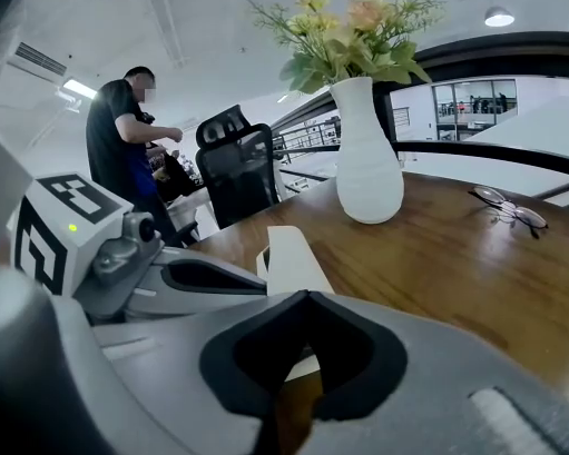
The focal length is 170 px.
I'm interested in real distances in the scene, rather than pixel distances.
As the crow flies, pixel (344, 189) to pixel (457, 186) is 0.24 m.
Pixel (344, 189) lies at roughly 0.23 m from the camera.
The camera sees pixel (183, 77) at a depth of 2.47 m.
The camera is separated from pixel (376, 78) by 0.15 m.
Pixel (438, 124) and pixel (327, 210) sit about 6.29 m from each other.
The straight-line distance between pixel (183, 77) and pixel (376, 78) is 4.31 m.
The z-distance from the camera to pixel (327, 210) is 0.32 m.
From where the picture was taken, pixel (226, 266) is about 0.15 m away.
